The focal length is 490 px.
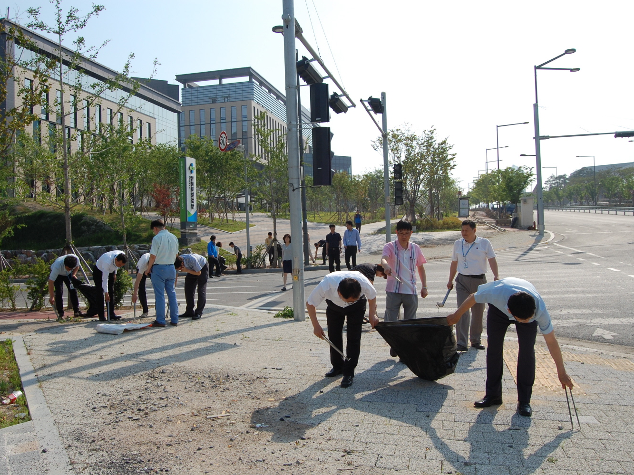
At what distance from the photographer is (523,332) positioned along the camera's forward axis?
4191 mm

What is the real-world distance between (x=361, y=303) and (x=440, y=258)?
16916 mm

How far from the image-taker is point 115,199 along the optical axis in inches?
1006

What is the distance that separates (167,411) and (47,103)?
10788 millimetres

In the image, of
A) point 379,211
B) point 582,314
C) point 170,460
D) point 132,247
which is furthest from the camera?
point 379,211

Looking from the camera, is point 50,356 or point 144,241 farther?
point 144,241

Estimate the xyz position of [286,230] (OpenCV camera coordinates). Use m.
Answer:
(-2.64, -0.59, 41.41)

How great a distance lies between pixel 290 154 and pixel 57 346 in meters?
4.91

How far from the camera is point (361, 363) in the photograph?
589cm

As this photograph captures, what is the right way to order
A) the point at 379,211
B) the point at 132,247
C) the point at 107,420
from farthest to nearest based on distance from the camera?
1. the point at 379,211
2. the point at 132,247
3. the point at 107,420

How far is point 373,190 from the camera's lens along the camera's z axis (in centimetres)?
6154

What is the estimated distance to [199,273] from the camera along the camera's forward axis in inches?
347

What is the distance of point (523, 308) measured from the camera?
3828mm

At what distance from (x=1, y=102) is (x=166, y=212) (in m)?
28.0

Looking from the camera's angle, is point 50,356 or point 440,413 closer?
point 440,413

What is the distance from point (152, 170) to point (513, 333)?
32.7m

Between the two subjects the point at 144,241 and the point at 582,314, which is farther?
the point at 144,241

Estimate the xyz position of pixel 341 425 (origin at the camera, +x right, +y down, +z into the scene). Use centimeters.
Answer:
(20, 155, 401)

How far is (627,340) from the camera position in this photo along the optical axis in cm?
722

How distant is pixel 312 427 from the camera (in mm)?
3999

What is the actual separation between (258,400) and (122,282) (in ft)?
19.6

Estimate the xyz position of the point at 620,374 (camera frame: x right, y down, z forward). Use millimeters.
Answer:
(3262, 1471, 5357)

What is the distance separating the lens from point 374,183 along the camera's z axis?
201 feet
